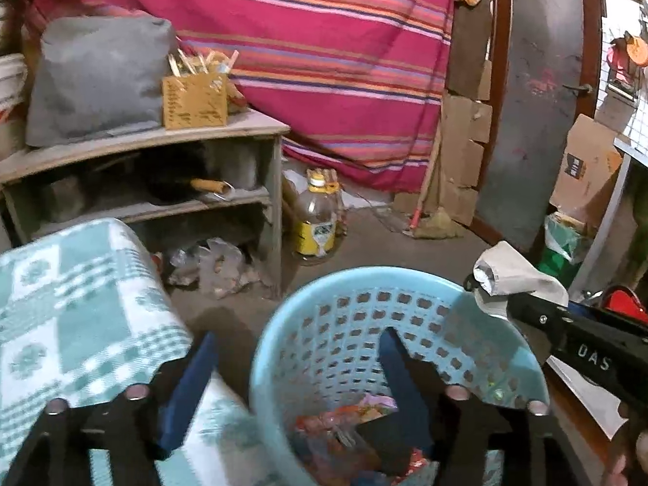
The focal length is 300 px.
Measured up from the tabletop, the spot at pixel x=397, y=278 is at 0.0 centimeters.
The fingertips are 8.4 centimeters off the tabletop.
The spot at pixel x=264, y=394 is 2.0 centimeters above the tabletop.
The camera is 19.0 centimeters above the tabletop.
